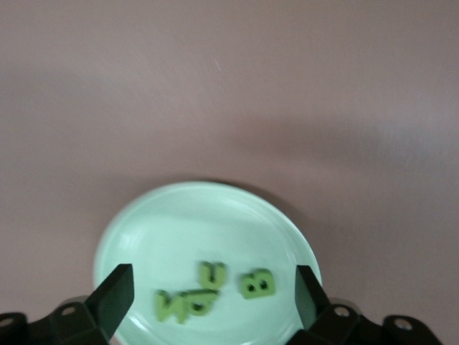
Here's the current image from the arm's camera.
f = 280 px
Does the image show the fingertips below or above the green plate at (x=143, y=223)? below
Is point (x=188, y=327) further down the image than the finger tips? yes
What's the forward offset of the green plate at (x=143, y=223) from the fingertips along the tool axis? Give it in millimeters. 89 millimeters
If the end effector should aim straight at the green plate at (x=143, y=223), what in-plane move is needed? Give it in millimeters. 70 millimeters to the left and 11 millimeters up
